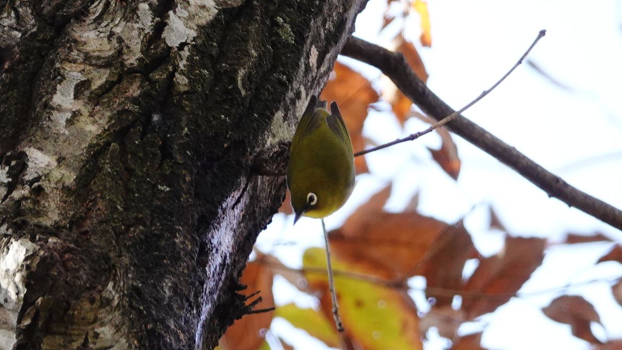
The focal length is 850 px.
To pick up the thin twig at pixel column 458, row 112, how wide is it across? Give it in centimetres. Answer: The width across the thin twig at pixel column 458, row 112 works out to 0.3 centimetres.
Length of the thin twig at pixel column 458, row 112? Give it in centimetres. Answer: Along its longest axis, the thin twig at pixel column 458, row 112 measures 17.0 centimetres.
From where this photo was taken, how far away is the thin twig at pixel column 458, row 112? Give it in centimetres. Answer: Relative to the camera, the thin twig at pixel column 458, row 112 sits at a depth of 65.1 centimetres.
